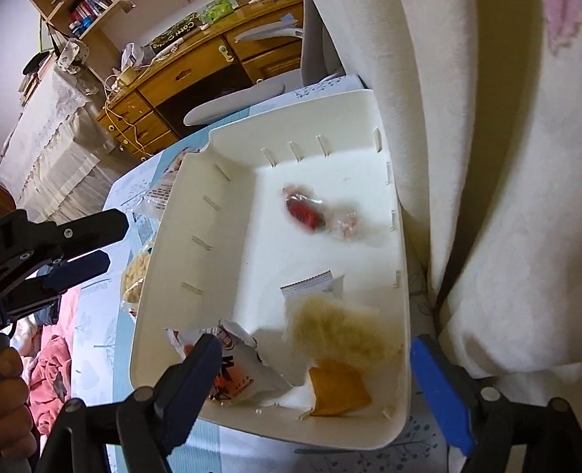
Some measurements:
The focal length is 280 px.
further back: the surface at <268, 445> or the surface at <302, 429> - the surface at <268, 445>
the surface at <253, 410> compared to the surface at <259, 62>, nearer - the surface at <253, 410>
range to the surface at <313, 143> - 13.0 inches
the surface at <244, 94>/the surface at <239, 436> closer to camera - the surface at <239, 436>
